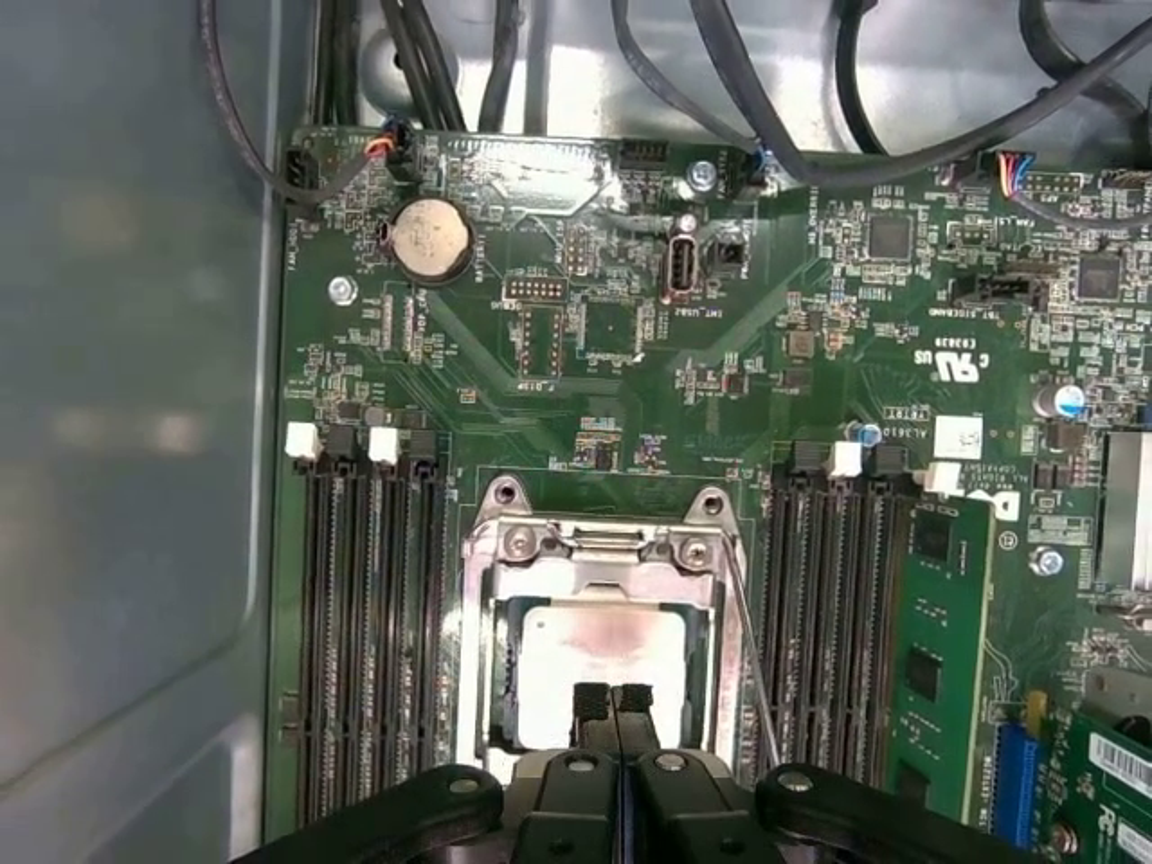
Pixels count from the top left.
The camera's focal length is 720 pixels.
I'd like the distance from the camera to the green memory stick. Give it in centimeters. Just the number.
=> 17.2
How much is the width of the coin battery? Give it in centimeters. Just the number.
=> 2.2
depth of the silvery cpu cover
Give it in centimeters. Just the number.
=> 18.8
